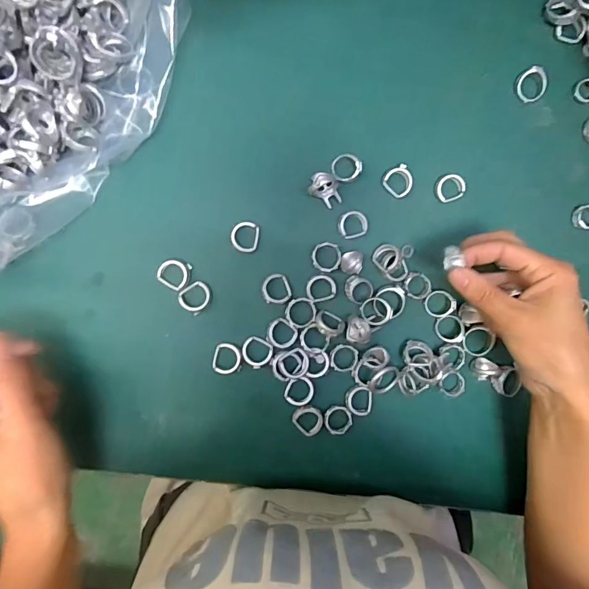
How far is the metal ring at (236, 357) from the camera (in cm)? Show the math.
Endpoints: (226, 342), (226, 374)
Actual span ≈ 2.5 cm
Apparent span = 374 − 342 = 32 px
Focal length ≈ 430 px
Depth = focal length × actual span / apparent span = 430 × 2.5 / 32 = 33.6 cm
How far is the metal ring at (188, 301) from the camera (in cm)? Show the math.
Endpoints: (181, 307), (209, 286)
Actual span ≈ 2.8 cm
Apparent span = √((209 − 181)² + (307 − 286)²) = 35 px
Depth = focal length × actual span / apparent span = 430 × 2.8 / 35 = 34.4 cm
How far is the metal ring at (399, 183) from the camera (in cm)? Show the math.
Endpoints: (390, 168), (405, 196)
Actual span ≈ 2.6 cm
Apparent span = √((405 − 390)² + (196 − 168)²) = 32 px
Depth = focal length × actual span / apparent span = 430 × 2.6 / 32 = 34.9 cm
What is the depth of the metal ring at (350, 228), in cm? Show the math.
Endpoints: (337, 225), (368, 225)
Actual span ≈ 2.5 cm
Apparent span = 368 − 337 = 31 px
Depth = focal length × actual span / apparent span = 430 × 2.5 / 31 = 34.7 cm
